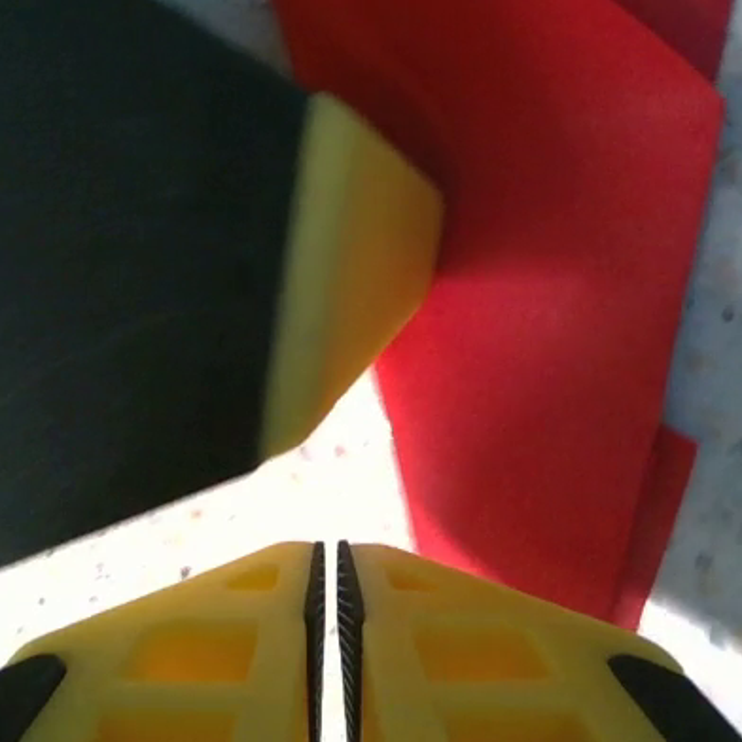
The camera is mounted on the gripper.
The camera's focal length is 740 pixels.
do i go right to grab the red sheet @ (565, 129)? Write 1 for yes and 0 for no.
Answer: 1
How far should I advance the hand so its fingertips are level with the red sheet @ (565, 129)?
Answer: around 2.0 cm
